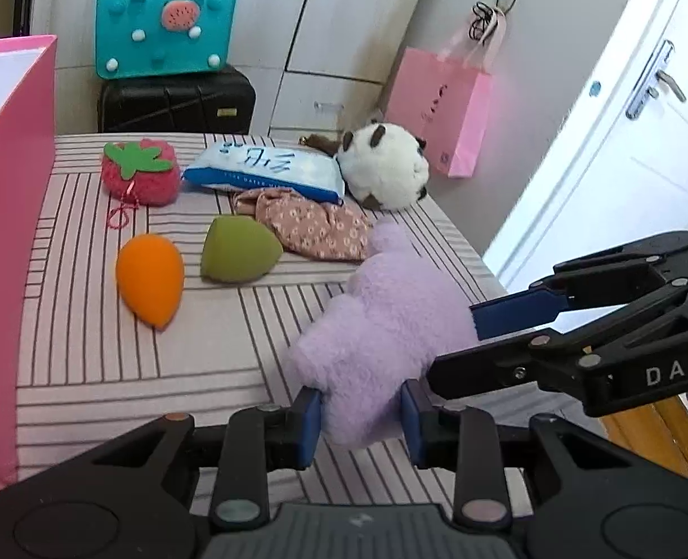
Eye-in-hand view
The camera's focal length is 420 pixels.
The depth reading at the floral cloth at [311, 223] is 28 centimetres.
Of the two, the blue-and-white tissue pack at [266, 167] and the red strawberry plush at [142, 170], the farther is the blue-and-white tissue pack.
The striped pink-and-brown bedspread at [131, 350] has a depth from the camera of 19 centimetres.
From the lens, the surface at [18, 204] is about 18 centimetres away.
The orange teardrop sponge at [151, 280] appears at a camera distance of 19 centimetres.
